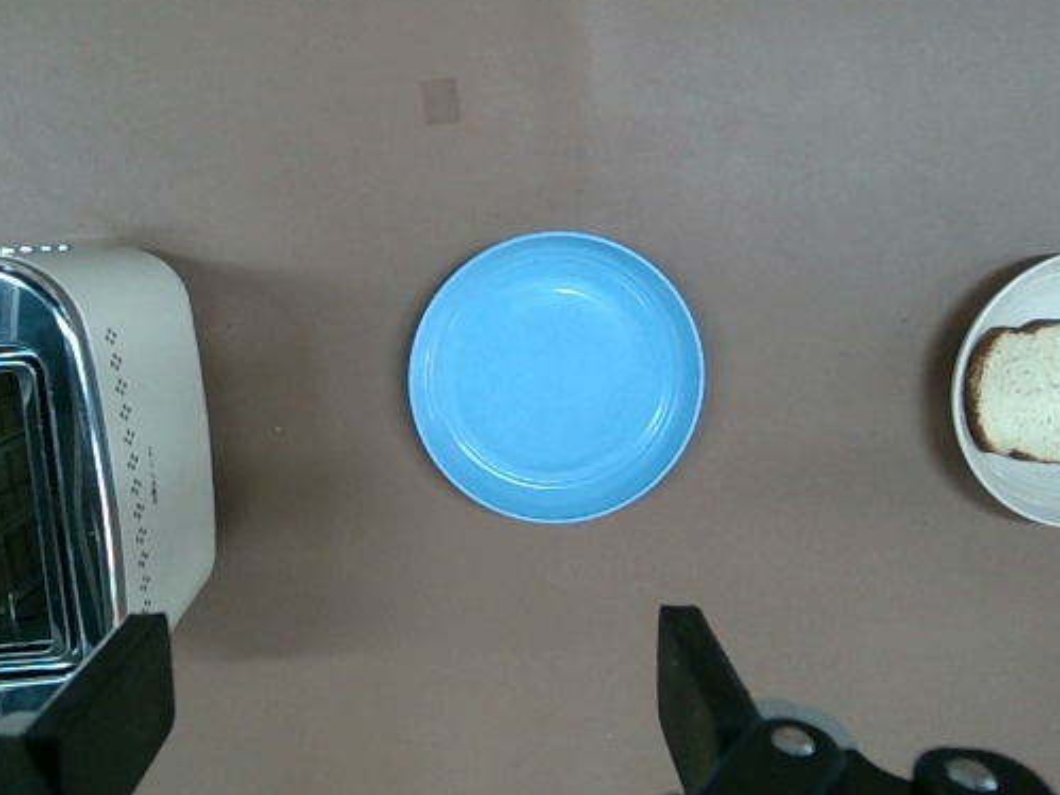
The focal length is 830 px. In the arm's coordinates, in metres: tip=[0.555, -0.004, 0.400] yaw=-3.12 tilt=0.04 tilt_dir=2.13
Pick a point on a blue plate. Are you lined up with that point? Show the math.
Blue plate: pixel (557, 366)
Going straight down, the gripper lands at: (445, 339)
Gap right in the image ≈ 0.077 m
Gap up in the image ≈ -0.021 m
Image right, in the arm's axes = (cos(yaw), sin(yaw)) = (cos(-3.12), sin(-3.12)) = (-1.000, -0.022)
Image up, in the arm's axes = (-sin(yaw), cos(yaw)) = (0.022, -1.000)
Move = gap right × image right + gap up × image up = 0.077 × (-1.000, -0.022) + (-0.021) × (0.022, -1.000) = (-0.077, 0.019) m
Goal = tip + move = (0.555, -0.004) + (-0.077, 0.019) = (0.478, 0.015) m
Length of the move = √((-0.077)² + 0.019²) = 0.079 m
Lined up (within 0.02 m)? 0.079 ≥ 0.02, so no
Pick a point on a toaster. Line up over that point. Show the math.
Toaster: pixel (43, 362)
Going straight down, the gripper lands at: (445, 339)
Gap right in the image ≈ -0.186 m
Gap up in the image ≈ 0.019 m (measured in the arm's xy plane; from this camera angle, the point appears below the landing spot)
Image right, in the arm's axes = (cos(yaw), sin(yaw)) = (cos(-3.12), sin(-3.12)) = (-1.000, -0.022)
Image up, in the arm's axes = (-sin(yaw), cos(yaw)) = (0.022, -1.000)
Move = gap right × image right + gap up × image up = -0.186 × (-1.000, -0.022) + 0.019 × (0.022, -1.000) = (0.186, -0.015) m
Goal = tip + move = (0.555, -0.004) + (0.186, -0.015) = (0.741, -0.019) m
Length of the move = √(0.186² + (-0.015)²) = 0.187 m
Lined up already (within 0.02 m)? 0.187 ≥ 0.02, so no
